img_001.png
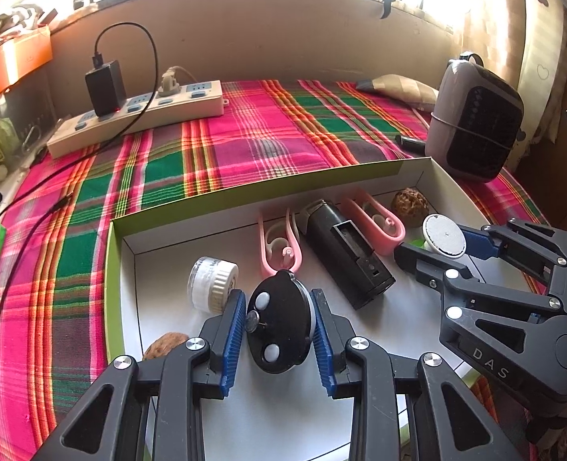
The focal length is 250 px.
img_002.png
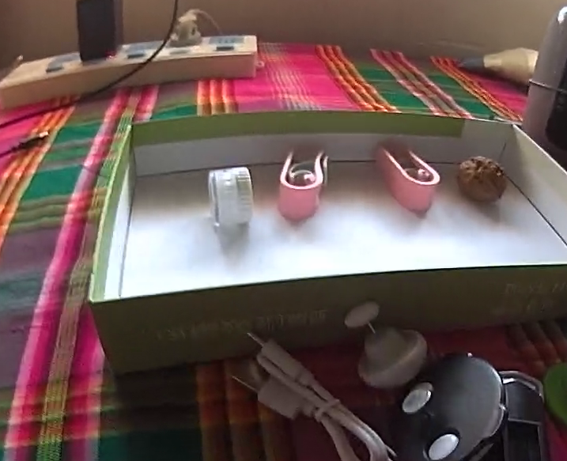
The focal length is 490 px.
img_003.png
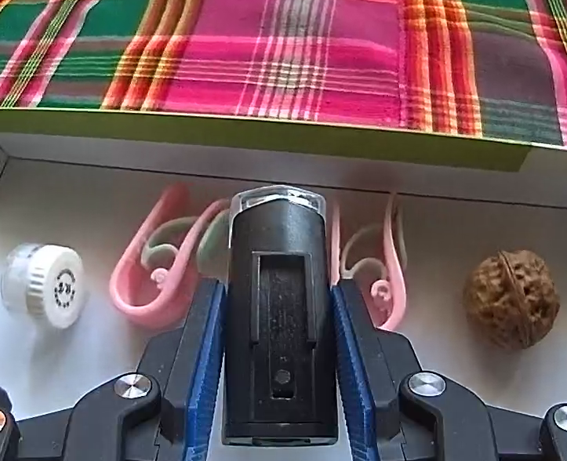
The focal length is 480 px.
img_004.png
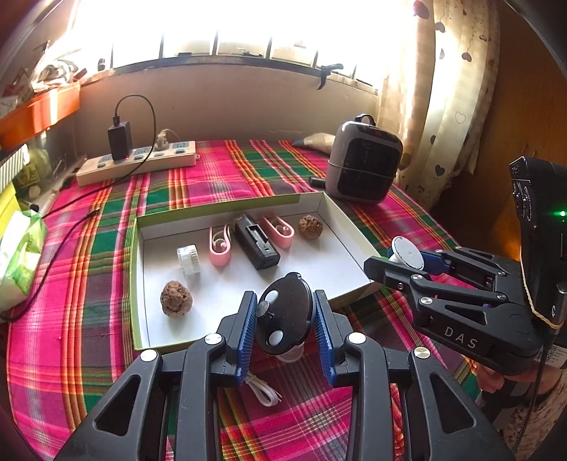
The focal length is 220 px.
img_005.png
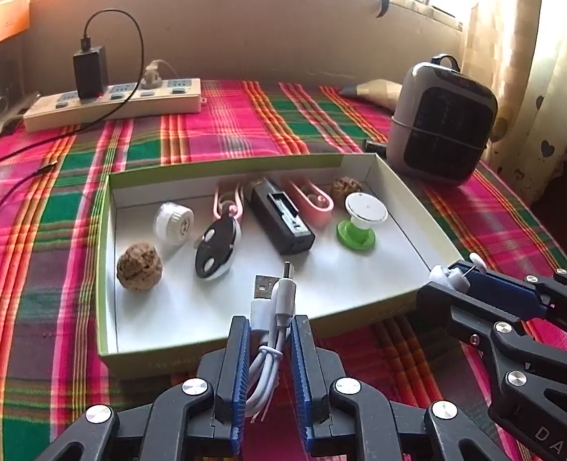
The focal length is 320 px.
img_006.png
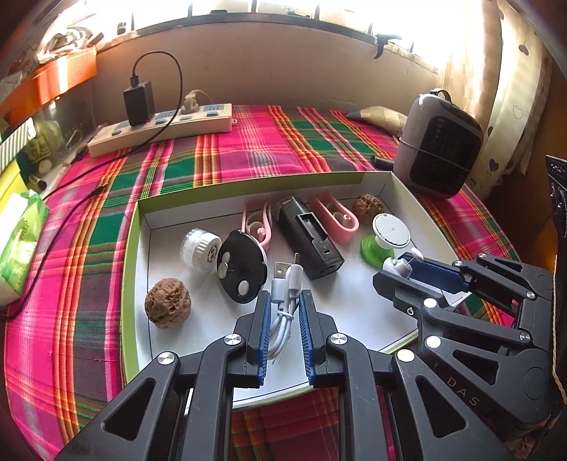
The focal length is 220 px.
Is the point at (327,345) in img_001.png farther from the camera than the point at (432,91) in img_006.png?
no
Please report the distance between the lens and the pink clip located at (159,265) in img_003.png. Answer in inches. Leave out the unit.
5.7
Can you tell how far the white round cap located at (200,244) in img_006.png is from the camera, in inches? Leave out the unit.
5.1
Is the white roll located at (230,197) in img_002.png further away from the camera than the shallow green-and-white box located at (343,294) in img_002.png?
yes
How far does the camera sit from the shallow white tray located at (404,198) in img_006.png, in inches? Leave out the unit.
7.5
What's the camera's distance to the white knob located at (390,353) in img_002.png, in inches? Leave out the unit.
6.2
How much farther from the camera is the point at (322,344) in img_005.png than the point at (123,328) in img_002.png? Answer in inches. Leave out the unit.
1.0
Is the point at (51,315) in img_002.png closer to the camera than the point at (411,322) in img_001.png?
no
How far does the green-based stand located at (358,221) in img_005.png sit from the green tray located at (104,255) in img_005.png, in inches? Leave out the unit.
6.9
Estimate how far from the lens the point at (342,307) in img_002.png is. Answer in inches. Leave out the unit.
6.5
